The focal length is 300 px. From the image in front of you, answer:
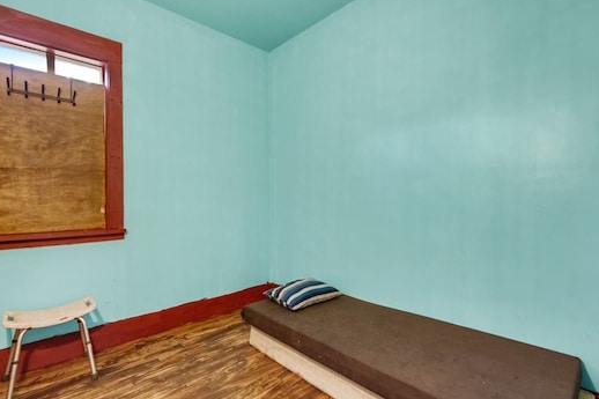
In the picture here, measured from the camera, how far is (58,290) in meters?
2.11

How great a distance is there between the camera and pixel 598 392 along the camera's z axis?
5.40 ft

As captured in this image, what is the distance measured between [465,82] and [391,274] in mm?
1487

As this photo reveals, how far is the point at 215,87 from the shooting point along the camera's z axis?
303 centimetres

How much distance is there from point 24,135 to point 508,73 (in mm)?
3223

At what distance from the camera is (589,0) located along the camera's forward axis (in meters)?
1.67

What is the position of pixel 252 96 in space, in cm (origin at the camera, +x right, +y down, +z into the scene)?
(-54, -117, 336)

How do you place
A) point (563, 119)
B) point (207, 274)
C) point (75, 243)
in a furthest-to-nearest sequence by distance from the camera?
point (207, 274) > point (75, 243) > point (563, 119)

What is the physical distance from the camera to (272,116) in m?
3.50

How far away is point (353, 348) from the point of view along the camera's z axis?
5.71ft

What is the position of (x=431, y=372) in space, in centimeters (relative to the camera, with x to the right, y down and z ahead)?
(66, 87, 152)

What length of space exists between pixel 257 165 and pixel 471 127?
2.13 meters

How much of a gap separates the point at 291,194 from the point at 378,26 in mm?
1746

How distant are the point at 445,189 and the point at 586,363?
3.90 ft

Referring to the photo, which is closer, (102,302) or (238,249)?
(102,302)

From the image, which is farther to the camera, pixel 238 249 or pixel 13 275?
pixel 238 249

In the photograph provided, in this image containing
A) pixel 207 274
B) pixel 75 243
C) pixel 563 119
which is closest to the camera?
pixel 563 119

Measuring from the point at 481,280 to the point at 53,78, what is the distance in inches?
131

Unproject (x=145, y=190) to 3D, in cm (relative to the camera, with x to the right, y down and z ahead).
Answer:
(-136, -8, 255)

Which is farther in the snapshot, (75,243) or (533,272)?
(75,243)

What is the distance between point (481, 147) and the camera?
2004mm

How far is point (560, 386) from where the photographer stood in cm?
143

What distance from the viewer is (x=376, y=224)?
253 cm
